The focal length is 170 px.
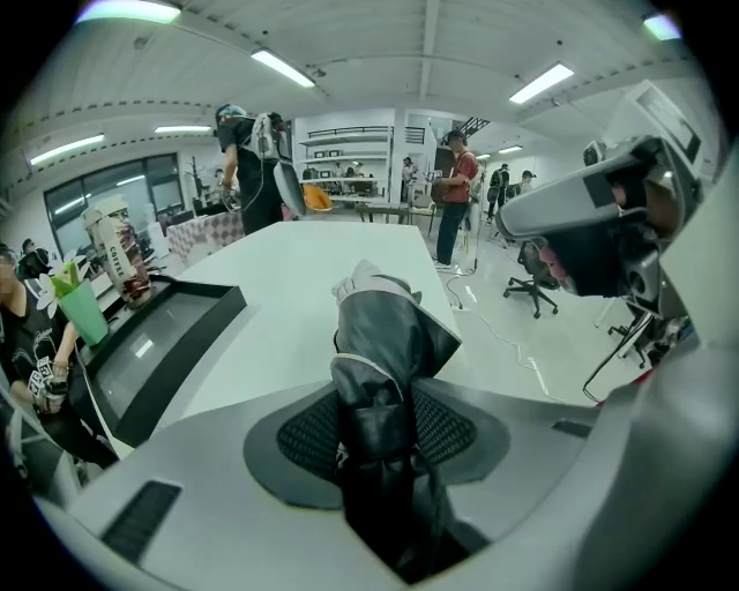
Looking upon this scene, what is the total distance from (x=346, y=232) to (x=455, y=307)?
133.7 cm

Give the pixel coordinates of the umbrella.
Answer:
(381, 346)

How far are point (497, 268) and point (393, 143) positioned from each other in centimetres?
303.2

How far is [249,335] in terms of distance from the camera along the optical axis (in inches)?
7.13

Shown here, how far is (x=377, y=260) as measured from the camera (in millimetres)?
368

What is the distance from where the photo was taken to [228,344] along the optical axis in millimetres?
165

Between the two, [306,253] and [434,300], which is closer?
[434,300]

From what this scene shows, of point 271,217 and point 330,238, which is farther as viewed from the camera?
point 271,217

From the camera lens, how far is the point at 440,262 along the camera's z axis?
7.543 ft

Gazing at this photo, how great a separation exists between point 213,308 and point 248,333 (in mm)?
53

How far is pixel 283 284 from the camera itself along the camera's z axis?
10.97 inches

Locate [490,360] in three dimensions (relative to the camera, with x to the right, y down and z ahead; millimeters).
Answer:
(819, 467, 1037)

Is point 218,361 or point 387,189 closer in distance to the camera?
point 218,361

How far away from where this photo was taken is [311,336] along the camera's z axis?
18.8 centimetres

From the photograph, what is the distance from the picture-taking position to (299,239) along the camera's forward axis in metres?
0.486

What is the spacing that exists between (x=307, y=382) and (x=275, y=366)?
40mm

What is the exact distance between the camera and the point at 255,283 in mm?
278

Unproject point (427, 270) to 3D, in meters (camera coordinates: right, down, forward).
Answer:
(0.110, -0.046, 0.335)
